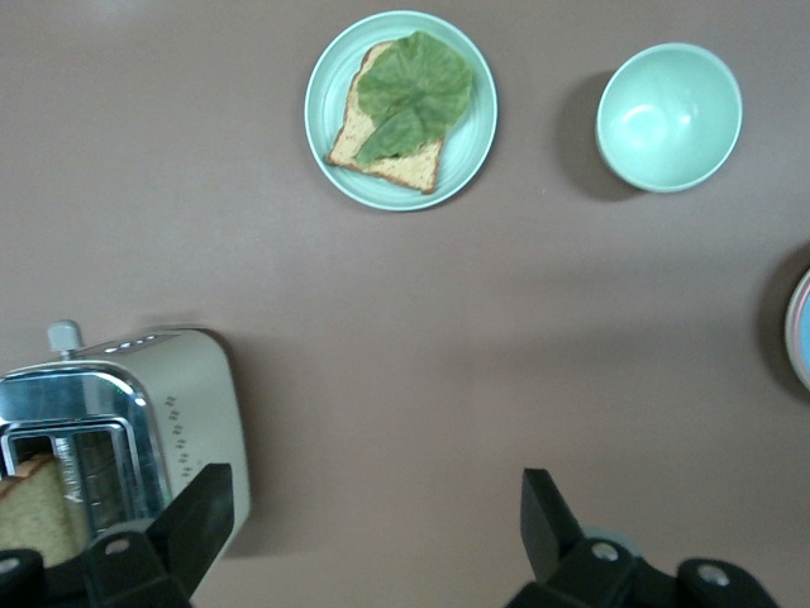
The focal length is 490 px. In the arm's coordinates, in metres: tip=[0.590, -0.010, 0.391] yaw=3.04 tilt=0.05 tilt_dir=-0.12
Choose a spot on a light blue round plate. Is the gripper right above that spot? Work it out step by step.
Light blue round plate: at (468, 145)
Where the gripper would land: (418, 334)
Error right in the picture ≈ 0.058 m
Error up in the picture ≈ 0.203 m
Picture right, in the arm's axes = (cos(yaw), sin(yaw)) = (cos(3.04), sin(3.04)) = (-0.995, 0.101)
Picture up, in the arm's axes = (-sin(yaw), cos(yaw)) = (-0.101, -0.995)
Move = error right · picture right + error up · picture up = 0.058 · (-0.995, 0.101) + 0.203 · (-0.101, -0.995) = (-0.078, -0.196) m
Target = tip + move = (0.590, -0.010) + (-0.078, -0.196) = (0.512, -0.206) m
Length of the move = √((-0.078)² + (-0.196)²) = 0.211 m
Lined up (within 0.02 m)? 0.211 ≥ 0.02, so no
